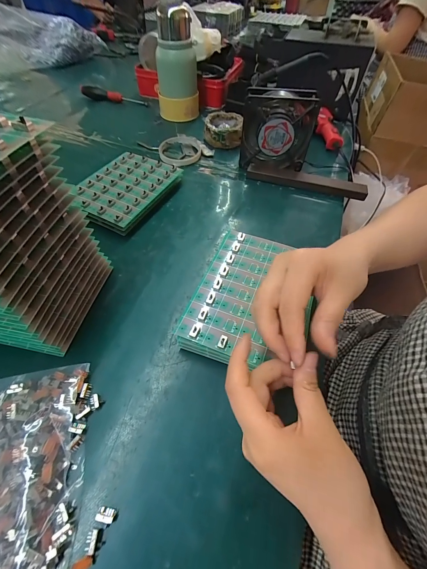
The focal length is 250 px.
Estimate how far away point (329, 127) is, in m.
0.55
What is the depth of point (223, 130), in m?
0.52
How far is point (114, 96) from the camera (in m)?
0.64
